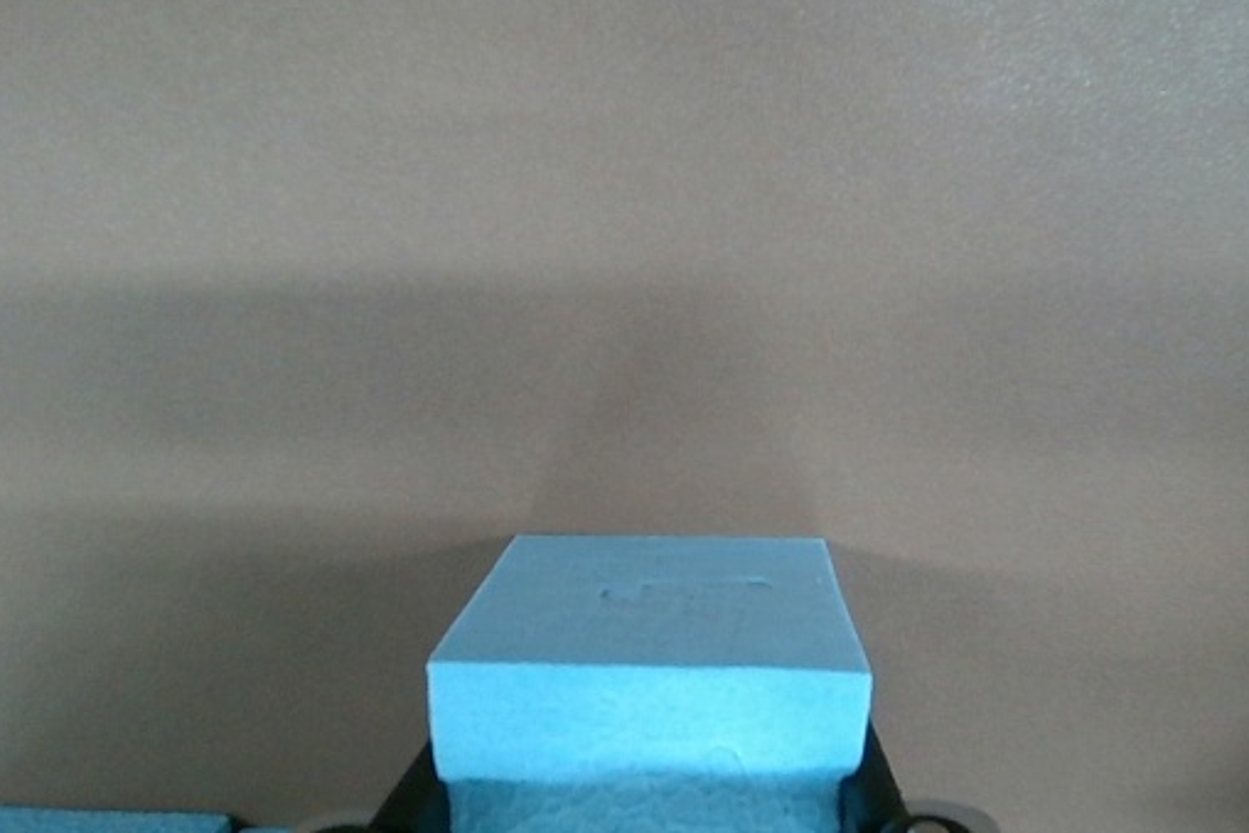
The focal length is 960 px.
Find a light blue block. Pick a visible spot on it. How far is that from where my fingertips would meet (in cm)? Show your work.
Where the fingertips would meet: pixel (656, 748), depth: about 16.4 cm
Light blue block: pixel (601, 657), depth: about 12.6 cm
Ahead = object depth - fingertip depth = 12.6 - 16.4 = -3.8 cm
Right of the fingertips: about -0.5 cm
Down from the fingertips: about -2.6 cm
Total distance = sqrt(ahead^2 + right^2 + down^2) = sqrt((-3.8)^2 + (-0.5)^2 + (-2.6)^2) = 4.6 cm
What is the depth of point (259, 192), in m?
0.169
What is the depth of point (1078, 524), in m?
0.178
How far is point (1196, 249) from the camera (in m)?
0.166
